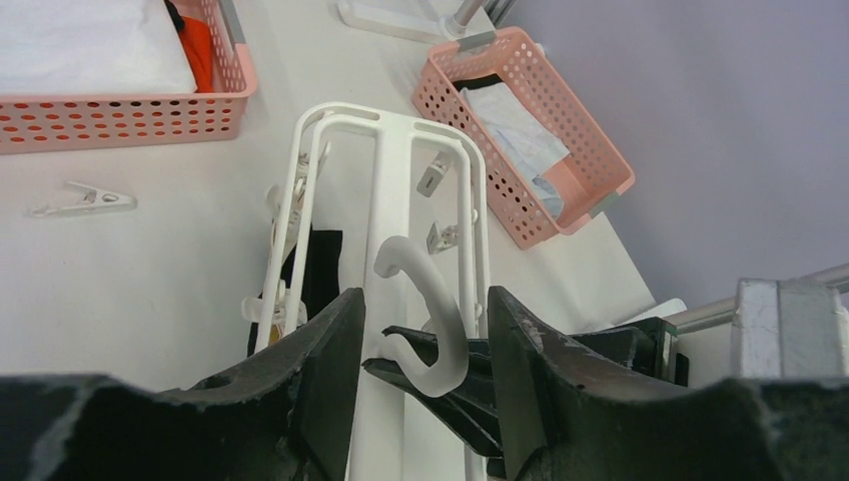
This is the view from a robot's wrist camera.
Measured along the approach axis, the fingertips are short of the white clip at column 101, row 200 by 19.3 cm.
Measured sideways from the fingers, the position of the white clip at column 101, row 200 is 29.2 cm left.
